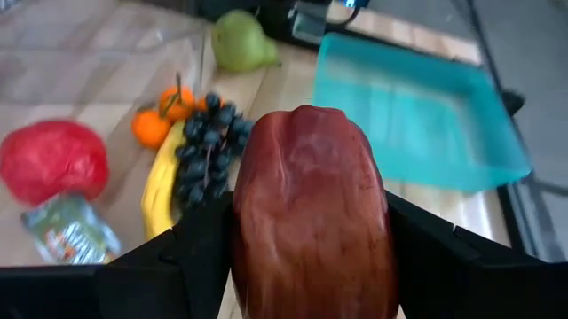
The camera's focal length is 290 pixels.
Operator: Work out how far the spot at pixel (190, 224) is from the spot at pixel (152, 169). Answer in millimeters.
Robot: 227
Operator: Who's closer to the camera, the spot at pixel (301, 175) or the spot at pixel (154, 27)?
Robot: spot at pixel (301, 175)
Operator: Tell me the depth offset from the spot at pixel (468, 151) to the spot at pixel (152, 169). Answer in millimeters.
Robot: -138
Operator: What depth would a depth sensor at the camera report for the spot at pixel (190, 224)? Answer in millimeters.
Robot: 77
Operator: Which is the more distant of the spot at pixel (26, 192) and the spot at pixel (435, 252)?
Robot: spot at pixel (26, 192)
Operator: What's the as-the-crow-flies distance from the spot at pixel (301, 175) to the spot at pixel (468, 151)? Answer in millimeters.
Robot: 427
